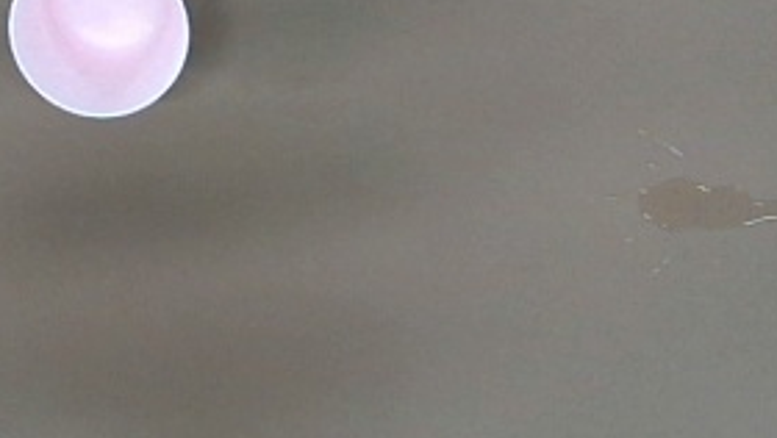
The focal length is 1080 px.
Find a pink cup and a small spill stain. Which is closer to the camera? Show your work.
Pink cup: at (98, 15), depth ≈ 53.4 cm
Small spill stain: at (684, 203), depth ≈ 60.0 cm
Compare the depths: 53.4 < 60.0
Answer: pink cup
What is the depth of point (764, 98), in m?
0.585
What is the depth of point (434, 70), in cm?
56.4
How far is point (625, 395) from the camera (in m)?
0.637
